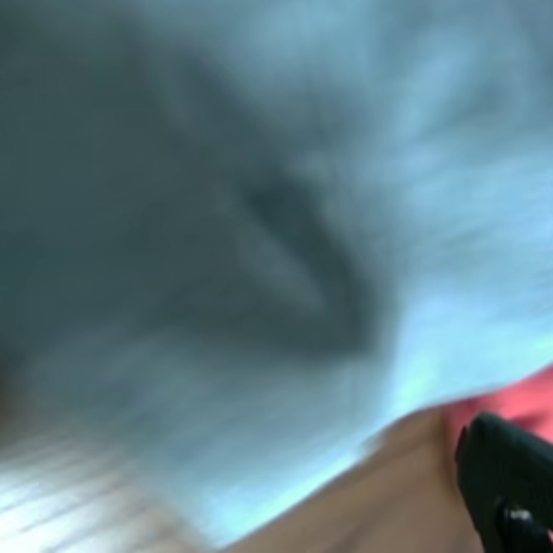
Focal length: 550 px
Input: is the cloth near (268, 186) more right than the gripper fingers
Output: yes
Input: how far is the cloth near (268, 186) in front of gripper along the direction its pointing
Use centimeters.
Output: 4.0
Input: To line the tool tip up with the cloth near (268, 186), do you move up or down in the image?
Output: up
